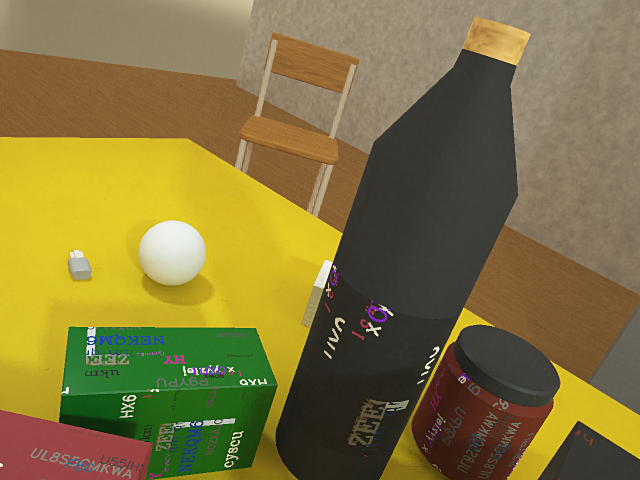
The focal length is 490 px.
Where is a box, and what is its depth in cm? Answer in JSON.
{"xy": [171, 393], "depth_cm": 28.2}
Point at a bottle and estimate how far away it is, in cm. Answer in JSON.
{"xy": [406, 264], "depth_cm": 26.6}
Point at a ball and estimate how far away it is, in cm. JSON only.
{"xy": [172, 253], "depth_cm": 47.0}
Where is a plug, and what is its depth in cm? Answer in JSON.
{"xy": [79, 265], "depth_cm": 47.4}
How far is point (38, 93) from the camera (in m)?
3.24
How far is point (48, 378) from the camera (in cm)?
36.0
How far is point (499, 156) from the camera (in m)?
0.25
